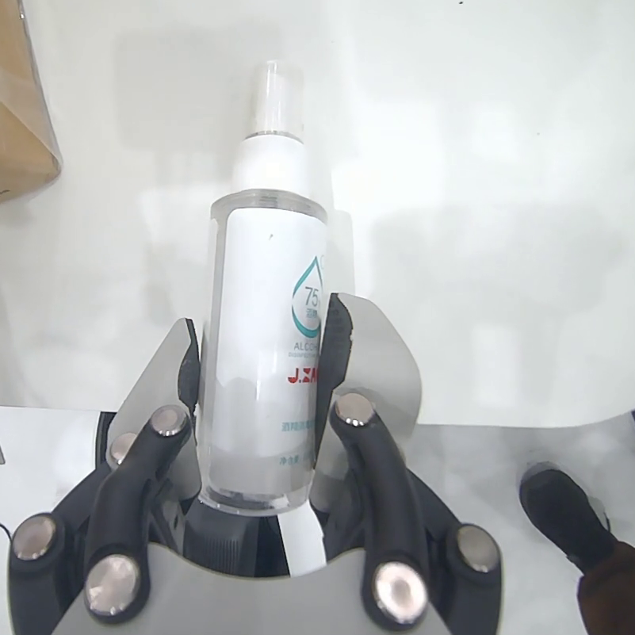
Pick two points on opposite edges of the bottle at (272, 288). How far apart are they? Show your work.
Actual size: about 3.3 cm
Endpoints: (213, 284), (323, 292)
Apparent size = sqrt((323 - 213)^2 + (292 - 284)^2) = 110 px
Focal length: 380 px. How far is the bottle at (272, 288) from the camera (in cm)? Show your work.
Depth = focal length * actual size / apparent size = 380 * 3.3 / 110 = 11.4 cm
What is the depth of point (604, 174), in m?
0.109
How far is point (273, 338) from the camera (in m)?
0.107
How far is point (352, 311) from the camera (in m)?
0.108
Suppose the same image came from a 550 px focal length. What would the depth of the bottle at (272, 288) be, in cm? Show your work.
Depth = focal length * actual size / apparent size = 550 * 3.3 / 110 = 16.5 cm
